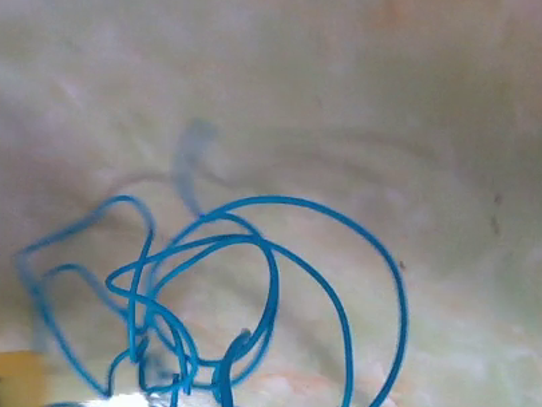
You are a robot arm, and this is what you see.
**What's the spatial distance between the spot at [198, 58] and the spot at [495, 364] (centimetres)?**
roughly 13.8 cm

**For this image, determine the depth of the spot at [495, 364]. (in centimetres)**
I'd say 16.6 cm.

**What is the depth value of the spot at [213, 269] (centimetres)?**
About 17.7 cm.

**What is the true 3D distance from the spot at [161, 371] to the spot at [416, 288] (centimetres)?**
About 9.1 cm.

